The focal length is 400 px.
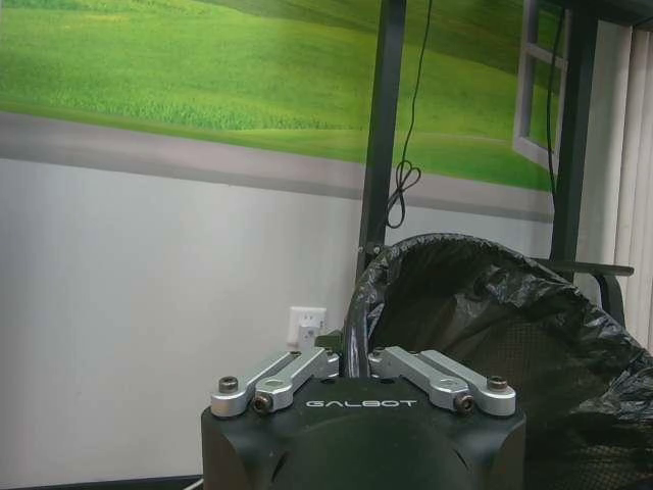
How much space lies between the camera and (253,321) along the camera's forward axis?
2.882 feet

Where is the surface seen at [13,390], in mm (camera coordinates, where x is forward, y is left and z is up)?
(757, 600, -269)

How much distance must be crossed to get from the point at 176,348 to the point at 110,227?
0.921 ft

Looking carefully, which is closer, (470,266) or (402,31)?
(470,266)

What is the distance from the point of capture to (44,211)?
761 mm

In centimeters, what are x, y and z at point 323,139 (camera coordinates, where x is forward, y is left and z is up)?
(90.9, 0.9, 25.0)

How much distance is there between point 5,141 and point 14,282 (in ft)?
0.867

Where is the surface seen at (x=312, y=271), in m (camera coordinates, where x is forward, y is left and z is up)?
(0.912, 0.035, -0.049)

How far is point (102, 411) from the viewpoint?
802 mm

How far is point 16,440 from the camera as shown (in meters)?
0.761

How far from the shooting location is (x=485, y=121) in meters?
1.024

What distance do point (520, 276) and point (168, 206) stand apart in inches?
28.47

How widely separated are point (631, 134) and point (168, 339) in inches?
46.71

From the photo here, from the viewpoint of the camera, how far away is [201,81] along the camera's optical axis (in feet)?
2.730

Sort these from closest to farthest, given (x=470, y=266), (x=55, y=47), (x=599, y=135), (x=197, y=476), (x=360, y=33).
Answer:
(x=470, y=266), (x=55, y=47), (x=197, y=476), (x=360, y=33), (x=599, y=135)

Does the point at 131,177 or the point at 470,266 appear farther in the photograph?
the point at 131,177

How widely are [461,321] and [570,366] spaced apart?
0.080 meters

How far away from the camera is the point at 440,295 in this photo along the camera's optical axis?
0.915 ft

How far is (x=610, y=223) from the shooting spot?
970 mm

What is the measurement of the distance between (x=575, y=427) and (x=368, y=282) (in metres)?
0.172

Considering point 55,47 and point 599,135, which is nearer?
point 55,47

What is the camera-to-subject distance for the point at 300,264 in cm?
90.3

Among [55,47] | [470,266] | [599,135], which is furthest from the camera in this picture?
[599,135]
